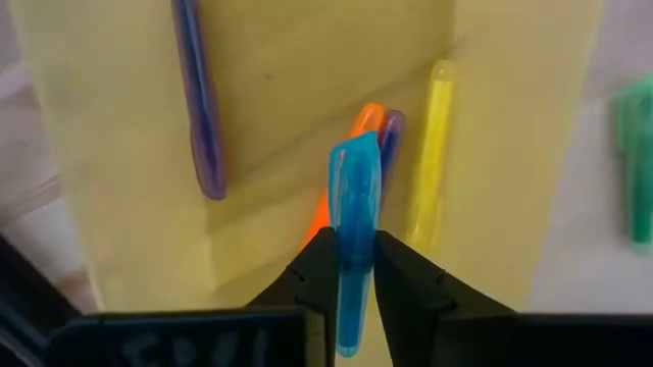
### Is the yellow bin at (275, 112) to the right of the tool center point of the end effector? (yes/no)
No

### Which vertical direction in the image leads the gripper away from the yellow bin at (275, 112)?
down

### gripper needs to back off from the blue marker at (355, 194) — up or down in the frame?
down

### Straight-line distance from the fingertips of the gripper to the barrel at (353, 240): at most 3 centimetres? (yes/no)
Yes

